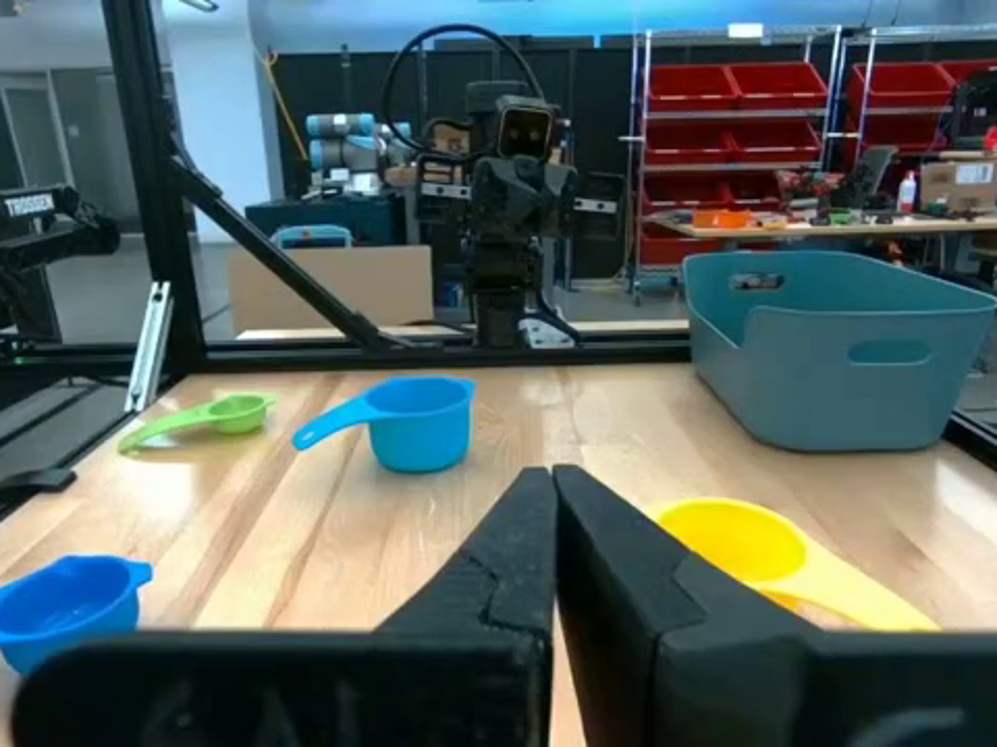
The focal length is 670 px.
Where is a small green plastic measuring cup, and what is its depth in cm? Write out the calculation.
Location: (235, 413)
Endpoints: (132, 432), (266, 409)
Apparent size = √((266 - 132)² + (432 - 409)²) = 136 px
Physical size ≈ 11.6 cm
Depth = focal length × physical size / apparent size = 670 × 11.6 / 136 = 57.1 cm
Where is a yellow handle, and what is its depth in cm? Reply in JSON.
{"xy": [825, 584], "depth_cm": 30.5}
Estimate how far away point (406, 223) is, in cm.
274.2
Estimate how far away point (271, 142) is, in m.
4.611
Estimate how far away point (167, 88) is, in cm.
67.4
